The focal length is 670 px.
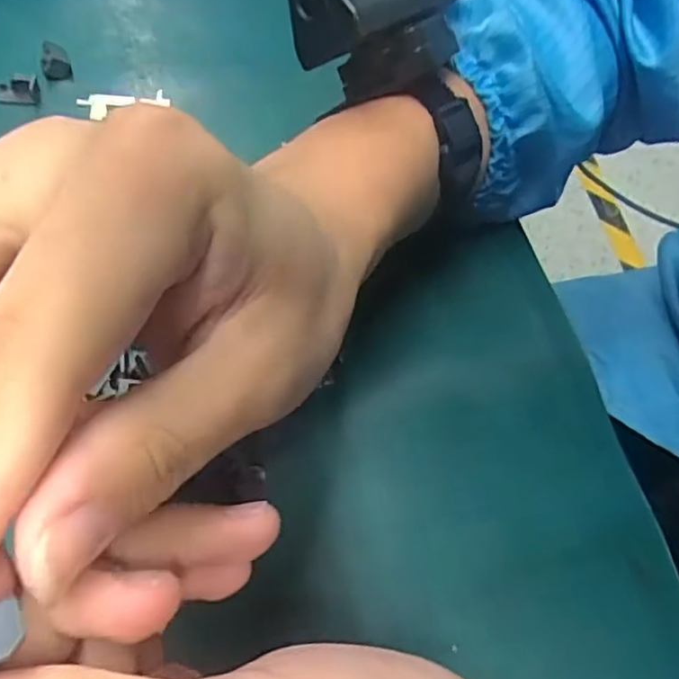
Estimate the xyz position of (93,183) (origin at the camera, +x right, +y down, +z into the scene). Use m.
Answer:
(-0.045, -0.029, 0.124)

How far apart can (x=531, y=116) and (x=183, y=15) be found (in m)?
0.199

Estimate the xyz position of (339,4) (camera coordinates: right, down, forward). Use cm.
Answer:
(0.0, -11.0, 22.2)

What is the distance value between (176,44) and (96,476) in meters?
0.288

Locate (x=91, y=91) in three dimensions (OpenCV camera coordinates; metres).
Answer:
(-0.121, -0.121, 0.328)

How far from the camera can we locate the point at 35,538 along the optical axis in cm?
11.0

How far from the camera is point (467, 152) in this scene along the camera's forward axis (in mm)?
257

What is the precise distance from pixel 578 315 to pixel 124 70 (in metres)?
0.350

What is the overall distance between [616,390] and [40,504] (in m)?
0.414

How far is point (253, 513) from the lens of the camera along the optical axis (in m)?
0.152

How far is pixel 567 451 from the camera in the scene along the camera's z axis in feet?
0.927

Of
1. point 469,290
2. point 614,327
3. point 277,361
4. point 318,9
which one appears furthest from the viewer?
point 614,327

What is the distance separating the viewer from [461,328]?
0.308 metres

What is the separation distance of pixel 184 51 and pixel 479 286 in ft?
0.625

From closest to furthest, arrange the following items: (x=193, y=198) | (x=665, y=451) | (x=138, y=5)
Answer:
(x=193, y=198), (x=138, y=5), (x=665, y=451)

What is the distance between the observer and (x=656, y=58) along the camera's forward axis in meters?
0.305

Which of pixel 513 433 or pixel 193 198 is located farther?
pixel 513 433

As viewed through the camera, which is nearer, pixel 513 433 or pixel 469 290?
pixel 513 433

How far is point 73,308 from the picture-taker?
0.375 feet

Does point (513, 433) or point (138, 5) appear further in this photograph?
point (138, 5)

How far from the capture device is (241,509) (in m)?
0.154

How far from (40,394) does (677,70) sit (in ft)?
1.029

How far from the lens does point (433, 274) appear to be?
31.8cm
